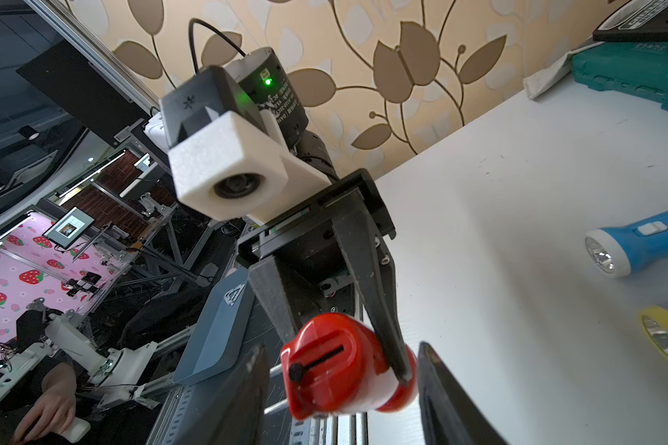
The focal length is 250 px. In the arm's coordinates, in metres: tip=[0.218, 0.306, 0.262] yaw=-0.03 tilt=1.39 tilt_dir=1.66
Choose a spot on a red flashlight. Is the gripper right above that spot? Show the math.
Red flashlight: at (340, 377)
Spot straight below the gripper: (357, 369)
Error right in the image: about -0.007 m
Error up in the image: about -0.002 m
Image right, in the arm's axes = (cos(yaw), sin(yaw)) = (cos(-0.03), sin(-0.03)) = (1.000, -0.030)
Image up, in the arm's axes = (-sin(yaw), cos(yaw)) = (0.030, 1.000)
Move = error right * image right + error up * image up = -0.007 * (1.000, -0.030) + (-0.002) * (0.030, 1.000) = (-0.007, -0.002) m
Target = tip + move = (0.218, 0.306) + (-0.007, -0.002) = (0.211, 0.304) m
Length of the move = sqrt((-0.007)^2 + (-0.002)^2) = 0.007 m
Lined up (within 0.02 m)? 0.007 < 0.02, so yes
